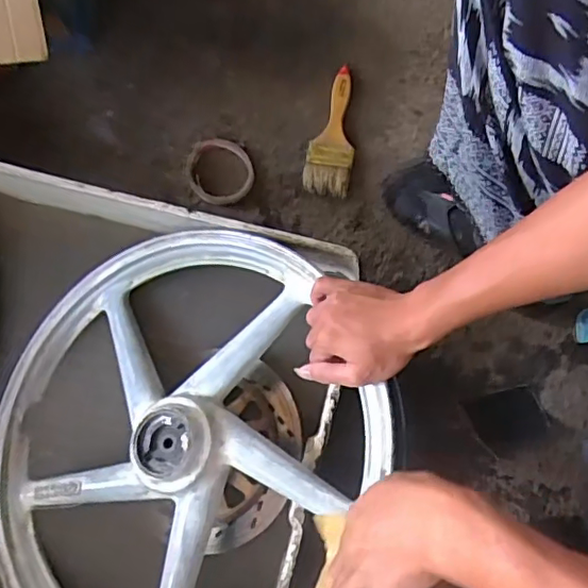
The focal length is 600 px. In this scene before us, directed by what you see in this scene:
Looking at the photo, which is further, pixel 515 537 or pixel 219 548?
pixel 219 548

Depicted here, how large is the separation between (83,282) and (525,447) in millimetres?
538

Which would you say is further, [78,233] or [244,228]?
[78,233]

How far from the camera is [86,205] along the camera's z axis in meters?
0.708

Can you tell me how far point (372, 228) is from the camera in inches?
29.80

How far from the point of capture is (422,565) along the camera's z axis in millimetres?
395

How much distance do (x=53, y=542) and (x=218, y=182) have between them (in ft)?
1.470

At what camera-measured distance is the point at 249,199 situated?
0.775 metres

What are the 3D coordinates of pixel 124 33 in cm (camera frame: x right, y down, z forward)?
(-21.0, -32.9, 77.8)

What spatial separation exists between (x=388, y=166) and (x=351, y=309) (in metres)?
0.311

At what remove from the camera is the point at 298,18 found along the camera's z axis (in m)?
0.807

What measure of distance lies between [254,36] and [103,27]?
0.616ft

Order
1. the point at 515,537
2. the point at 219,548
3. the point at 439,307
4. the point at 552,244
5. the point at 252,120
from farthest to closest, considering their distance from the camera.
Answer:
the point at 252,120
the point at 219,548
the point at 439,307
the point at 552,244
the point at 515,537

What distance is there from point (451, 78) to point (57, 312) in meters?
0.489

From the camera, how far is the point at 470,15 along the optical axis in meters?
0.423

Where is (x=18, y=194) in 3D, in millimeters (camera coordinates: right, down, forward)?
(-319, -117, 734)

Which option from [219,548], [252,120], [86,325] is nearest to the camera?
[219,548]

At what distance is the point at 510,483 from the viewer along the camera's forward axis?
672 mm

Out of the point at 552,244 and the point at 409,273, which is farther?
the point at 409,273

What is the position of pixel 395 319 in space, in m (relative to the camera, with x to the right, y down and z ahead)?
(0.088, 0.022, 0.510)

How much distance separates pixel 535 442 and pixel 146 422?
0.433 meters

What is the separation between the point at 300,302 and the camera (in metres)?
0.613

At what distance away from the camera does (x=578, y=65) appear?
359 millimetres
